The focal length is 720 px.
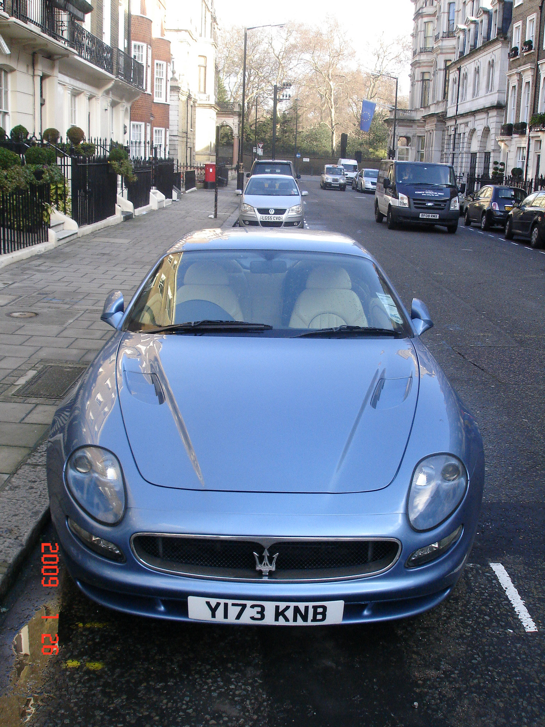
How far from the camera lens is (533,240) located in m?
19.5

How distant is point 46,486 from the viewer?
12.6 ft

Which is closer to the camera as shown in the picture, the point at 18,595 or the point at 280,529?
the point at 280,529

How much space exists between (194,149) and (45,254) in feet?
158

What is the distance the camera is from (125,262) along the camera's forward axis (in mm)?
12453

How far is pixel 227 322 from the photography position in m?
3.78

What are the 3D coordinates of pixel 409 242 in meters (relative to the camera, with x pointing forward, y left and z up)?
(18.61, -3.54, 3.11)

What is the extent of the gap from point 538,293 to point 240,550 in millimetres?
10398

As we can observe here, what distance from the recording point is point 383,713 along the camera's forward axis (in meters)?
2.37

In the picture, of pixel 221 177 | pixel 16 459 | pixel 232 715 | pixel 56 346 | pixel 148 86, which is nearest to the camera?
pixel 232 715

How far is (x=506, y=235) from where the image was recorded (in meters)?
21.6

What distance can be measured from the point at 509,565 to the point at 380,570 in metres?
1.17

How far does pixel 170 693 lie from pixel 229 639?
0.37 m

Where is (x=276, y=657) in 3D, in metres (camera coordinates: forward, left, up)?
(2.66, -0.02, -1.08)

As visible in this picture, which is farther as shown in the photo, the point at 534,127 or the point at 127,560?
the point at 534,127

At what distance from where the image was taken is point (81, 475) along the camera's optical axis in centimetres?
268

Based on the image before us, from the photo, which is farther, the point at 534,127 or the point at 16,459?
the point at 534,127

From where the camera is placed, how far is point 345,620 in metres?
2.50

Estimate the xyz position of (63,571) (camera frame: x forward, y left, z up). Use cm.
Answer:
(321, 93, -92)

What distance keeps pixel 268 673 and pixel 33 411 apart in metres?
2.98

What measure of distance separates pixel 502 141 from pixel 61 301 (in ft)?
144

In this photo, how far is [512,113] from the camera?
152 feet

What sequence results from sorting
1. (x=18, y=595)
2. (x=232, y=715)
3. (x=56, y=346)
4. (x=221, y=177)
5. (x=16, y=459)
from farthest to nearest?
1. (x=221, y=177)
2. (x=56, y=346)
3. (x=16, y=459)
4. (x=18, y=595)
5. (x=232, y=715)
